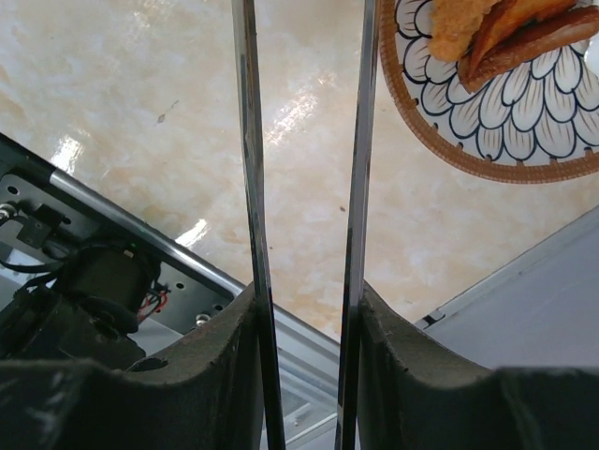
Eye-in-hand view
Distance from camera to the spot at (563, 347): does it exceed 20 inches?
No
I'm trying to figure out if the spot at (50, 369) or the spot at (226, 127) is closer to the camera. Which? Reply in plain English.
The spot at (50, 369) is the nearer one.
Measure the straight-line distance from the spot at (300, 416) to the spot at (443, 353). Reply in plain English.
Just about 17.8 inches.
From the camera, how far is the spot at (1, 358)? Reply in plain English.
The spot at (1, 358) sits about 8.8 inches away.
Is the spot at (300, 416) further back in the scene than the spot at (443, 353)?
Yes
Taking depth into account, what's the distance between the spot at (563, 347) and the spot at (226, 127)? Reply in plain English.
Best guess: 12.9 inches.
